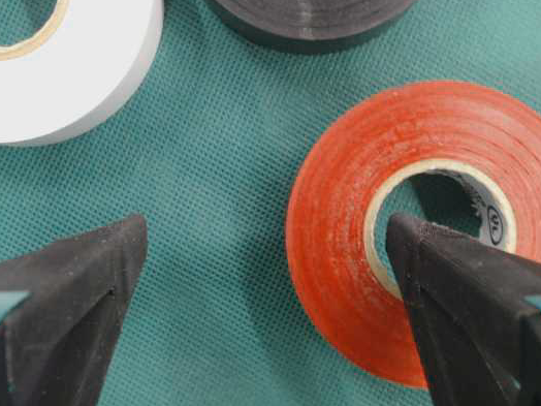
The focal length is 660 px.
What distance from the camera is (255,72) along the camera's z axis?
0.176 meters

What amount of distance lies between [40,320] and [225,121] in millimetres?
88

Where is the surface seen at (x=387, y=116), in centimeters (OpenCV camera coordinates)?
(2.8, -2.1, 15.8)

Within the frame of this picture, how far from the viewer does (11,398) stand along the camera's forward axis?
93 millimetres

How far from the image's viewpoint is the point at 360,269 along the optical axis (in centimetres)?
15.8

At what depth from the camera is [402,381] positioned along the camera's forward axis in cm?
15.8

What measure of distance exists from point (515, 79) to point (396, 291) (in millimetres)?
68

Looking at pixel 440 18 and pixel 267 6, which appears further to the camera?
pixel 440 18

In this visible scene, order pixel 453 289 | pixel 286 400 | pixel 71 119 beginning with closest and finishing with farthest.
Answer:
pixel 453 289
pixel 71 119
pixel 286 400

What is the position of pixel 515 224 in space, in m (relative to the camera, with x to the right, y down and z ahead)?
(0.059, 0.005, 0.159)

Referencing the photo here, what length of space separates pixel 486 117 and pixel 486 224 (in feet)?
0.097

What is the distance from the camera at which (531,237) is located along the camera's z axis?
0.522 ft

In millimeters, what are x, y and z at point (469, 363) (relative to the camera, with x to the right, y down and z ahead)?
(39, 31, 130)

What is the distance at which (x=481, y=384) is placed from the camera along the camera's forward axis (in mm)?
126

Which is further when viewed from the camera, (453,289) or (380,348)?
(380,348)

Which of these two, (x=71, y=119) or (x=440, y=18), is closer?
(x=71, y=119)

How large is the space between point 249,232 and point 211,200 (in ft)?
0.044

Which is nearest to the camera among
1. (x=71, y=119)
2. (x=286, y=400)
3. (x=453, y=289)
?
(x=453, y=289)

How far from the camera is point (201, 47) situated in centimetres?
17.6

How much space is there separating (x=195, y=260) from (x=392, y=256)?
0.170ft

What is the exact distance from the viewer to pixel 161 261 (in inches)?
6.89

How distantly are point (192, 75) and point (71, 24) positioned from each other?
34mm

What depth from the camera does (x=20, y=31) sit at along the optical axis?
0.174 m
